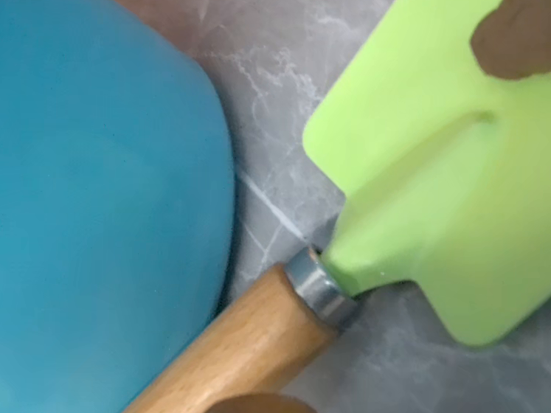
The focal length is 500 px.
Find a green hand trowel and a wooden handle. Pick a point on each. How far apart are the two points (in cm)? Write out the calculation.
Green hand trowel: at (494, 177), depth ~ 10.0 cm
Wooden handle: at (268, 336), depth ~ 11.1 cm
Offset across the image ~ 5.6 cm
Depth offset = 11.1 - 10.0 = 1.1 cm
Distance = sqrt(offset across the image**2 + depth offset**2) = sqrt(5.6**2 + 1.1**2) = 5.7 cm
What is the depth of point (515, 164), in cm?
9.8
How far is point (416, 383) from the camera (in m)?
0.108
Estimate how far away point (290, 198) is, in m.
0.146
